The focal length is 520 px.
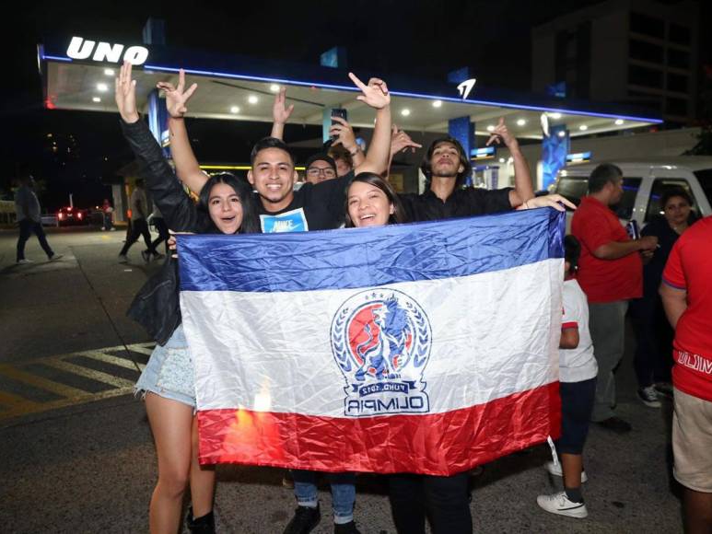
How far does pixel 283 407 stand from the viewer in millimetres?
2283

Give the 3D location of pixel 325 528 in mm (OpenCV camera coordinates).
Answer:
(-177, 1517, 3011)

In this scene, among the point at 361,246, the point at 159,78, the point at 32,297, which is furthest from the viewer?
the point at 159,78

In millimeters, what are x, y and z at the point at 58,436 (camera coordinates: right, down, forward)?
(-2331, 1332, 4060)

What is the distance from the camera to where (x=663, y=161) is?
22.0 ft

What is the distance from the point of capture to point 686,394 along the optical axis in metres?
2.31

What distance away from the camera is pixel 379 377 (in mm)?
2166

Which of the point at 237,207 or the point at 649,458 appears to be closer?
the point at 237,207

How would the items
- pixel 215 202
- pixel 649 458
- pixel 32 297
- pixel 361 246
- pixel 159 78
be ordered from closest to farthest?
pixel 361 246
pixel 215 202
pixel 649 458
pixel 32 297
pixel 159 78

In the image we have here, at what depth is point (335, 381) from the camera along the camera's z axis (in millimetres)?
2205

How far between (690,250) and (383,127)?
1639 mm

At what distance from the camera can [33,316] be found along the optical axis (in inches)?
313

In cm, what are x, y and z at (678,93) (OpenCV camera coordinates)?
(4798, -2584, 7724)

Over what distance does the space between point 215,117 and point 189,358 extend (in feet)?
57.3

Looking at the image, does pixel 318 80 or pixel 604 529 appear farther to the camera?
pixel 318 80

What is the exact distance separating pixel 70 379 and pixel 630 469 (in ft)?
16.8

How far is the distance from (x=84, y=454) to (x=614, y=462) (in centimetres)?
380

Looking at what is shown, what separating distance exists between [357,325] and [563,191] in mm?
6712

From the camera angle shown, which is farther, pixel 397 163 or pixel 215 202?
pixel 397 163

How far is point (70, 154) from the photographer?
163 ft

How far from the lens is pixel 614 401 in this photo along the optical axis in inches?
167

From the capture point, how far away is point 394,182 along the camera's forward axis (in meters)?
29.5

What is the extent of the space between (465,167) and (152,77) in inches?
433
